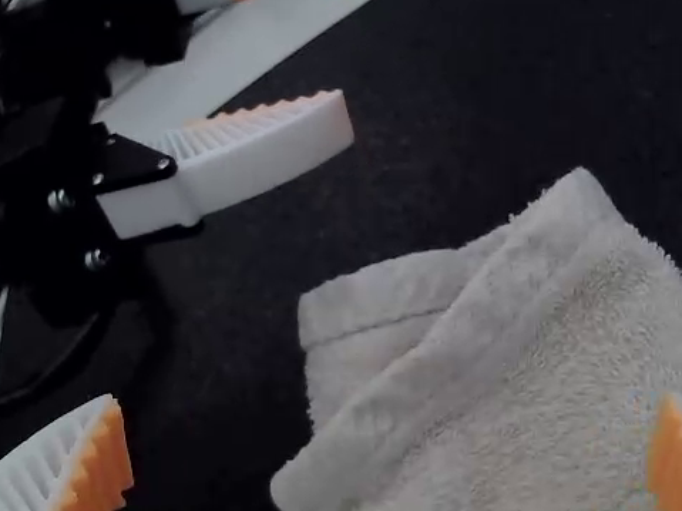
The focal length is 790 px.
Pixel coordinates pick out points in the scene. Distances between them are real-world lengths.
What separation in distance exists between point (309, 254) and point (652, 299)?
19.6cm

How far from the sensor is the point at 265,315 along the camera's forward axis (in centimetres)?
31.8

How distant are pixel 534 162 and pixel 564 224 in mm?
142

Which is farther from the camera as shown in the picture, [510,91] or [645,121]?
[510,91]

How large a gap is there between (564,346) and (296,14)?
0.395 metres

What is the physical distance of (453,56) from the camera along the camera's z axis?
358 mm

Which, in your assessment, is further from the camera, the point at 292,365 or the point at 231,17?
the point at 231,17

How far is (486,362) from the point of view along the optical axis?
0.153 meters

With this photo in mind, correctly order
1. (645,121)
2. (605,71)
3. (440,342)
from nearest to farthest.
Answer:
(440,342) → (645,121) → (605,71)

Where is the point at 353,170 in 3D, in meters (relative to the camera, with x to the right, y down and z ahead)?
(0.005, -0.037, 0.345)

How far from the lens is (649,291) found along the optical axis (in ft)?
0.472

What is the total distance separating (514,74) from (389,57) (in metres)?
0.087

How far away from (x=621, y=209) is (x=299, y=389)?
129 mm

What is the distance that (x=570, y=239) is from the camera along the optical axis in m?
0.146

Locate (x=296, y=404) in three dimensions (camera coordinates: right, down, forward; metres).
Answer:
(-0.016, 0.053, 0.277)

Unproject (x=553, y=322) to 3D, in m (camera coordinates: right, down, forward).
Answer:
(0.041, 0.013, 0.149)

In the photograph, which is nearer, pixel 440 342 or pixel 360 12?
pixel 440 342

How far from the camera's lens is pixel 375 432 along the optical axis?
0.517 feet

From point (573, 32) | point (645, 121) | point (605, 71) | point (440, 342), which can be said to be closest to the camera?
point (440, 342)

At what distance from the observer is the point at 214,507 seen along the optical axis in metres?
0.269

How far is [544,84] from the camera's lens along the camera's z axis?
0.307m

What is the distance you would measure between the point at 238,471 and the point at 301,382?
0.132 feet

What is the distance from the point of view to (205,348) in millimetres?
328
